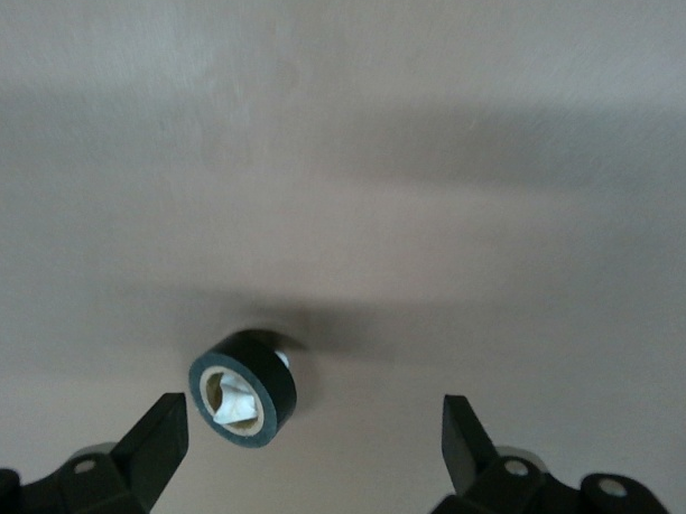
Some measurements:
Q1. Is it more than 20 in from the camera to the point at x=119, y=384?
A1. no

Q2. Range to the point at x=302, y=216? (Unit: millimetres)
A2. It's 194 mm away.

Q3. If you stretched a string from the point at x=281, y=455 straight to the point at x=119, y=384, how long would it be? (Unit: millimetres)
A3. It comes to 96 mm.

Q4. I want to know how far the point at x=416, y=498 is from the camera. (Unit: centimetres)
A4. 24.5 cm from the camera.

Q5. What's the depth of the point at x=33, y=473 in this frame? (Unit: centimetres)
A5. Its depth is about 25.2 cm.

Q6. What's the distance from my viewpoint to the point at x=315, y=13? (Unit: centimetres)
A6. I'd estimate 16.7 cm.

